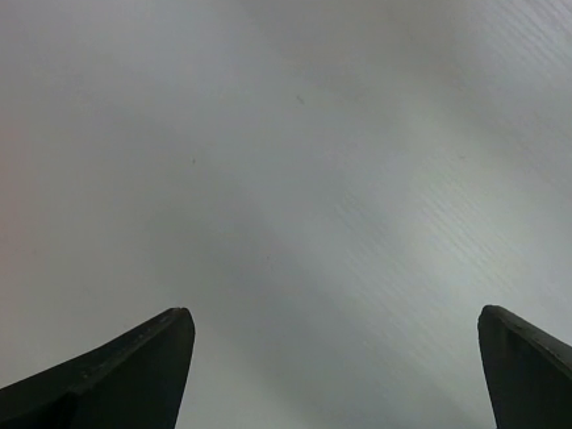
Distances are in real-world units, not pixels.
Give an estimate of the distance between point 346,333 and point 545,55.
Somewhere around 23 centimetres.

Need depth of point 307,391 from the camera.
Roughly 38 centimetres.

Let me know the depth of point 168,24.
The camera is 36 centimetres from point 168,24.

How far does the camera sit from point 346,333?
It's about 37 centimetres away.

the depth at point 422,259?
Point 422,259 sits about 36 centimetres away.

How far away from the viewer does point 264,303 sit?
Approximately 38 centimetres.

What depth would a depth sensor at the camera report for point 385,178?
35 centimetres, roughly.

